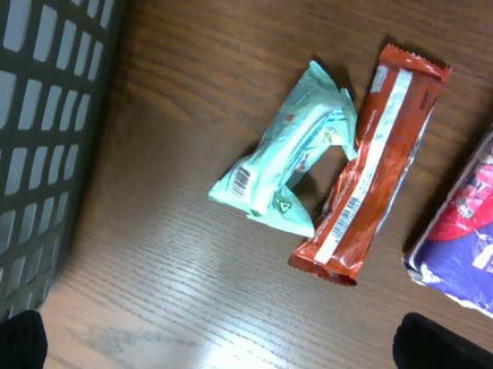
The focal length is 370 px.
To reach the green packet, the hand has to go right.
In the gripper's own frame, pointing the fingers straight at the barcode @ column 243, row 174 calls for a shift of 1.8 cm right and 2.4 cm down.
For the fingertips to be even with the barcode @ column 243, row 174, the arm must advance 17.2 cm.
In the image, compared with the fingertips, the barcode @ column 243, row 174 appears higher.
